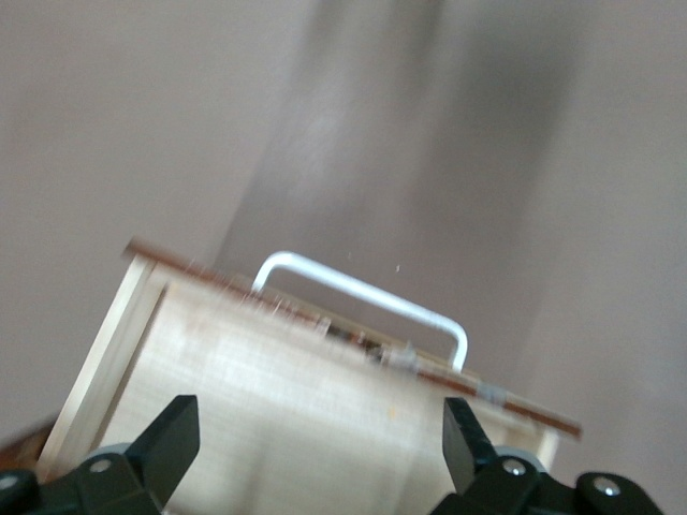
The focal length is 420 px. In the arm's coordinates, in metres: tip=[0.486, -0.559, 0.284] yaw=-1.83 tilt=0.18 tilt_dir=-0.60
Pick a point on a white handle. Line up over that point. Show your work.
White handle: at (402, 305)
Where the gripper would land: (322, 357)
Gap right in the picture ≈ 0.088 m
Gap up in the picture ≈ 0.037 m
Picture right, in the arm's axes = (cos(yaw), sin(yaw)) = (cos(-1.83), sin(-1.83)) = (-0.256, -0.967)
Picture up, in the arm's axes = (-sin(yaw), cos(yaw)) = (0.967, -0.256)
Move = gap right × picture right + gap up × picture up = 0.088 × (-0.256, -0.967) + 0.037 × (0.967, -0.256) = (0.013, -0.095) m
New position = tip + move = (0.486, -0.559) + (0.013, -0.095) = (0.499, -0.654) m
Distance to move = √(0.013² + (-0.095)²) = 0.096 m
Lined up before the move (within 0.02 m)? 0.096 ≥ 0.02, so no
